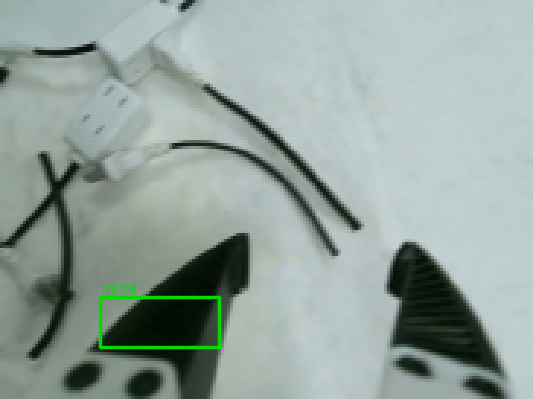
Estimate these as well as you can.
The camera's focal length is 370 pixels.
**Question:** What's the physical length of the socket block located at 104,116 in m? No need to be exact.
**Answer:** Around 0.05 metres long.

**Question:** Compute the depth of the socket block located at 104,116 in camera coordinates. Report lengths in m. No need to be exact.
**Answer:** I'd estimate 0.22 metres.

